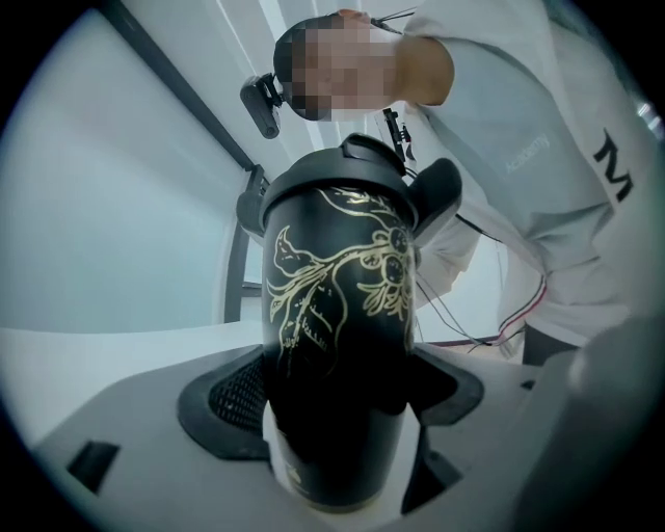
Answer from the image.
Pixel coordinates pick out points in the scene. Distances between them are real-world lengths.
Going straight from the spot at pixel (383, 266) to the spot at pixel (244, 309) covers 121.4cm.
The range from the camera to the spot at pixel (204, 162) is 64.4cm.
Between the spot at pixel (244, 309) and the spot at pixel (383, 266), the lens is nearest to the spot at pixel (383, 266).
Looking at the spot at pixel (339, 331) and the spot at pixel (212, 292), the one further back is the spot at pixel (212, 292).
The spot at pixel (324, 271) lies at roughly 8.6cm from the camera.
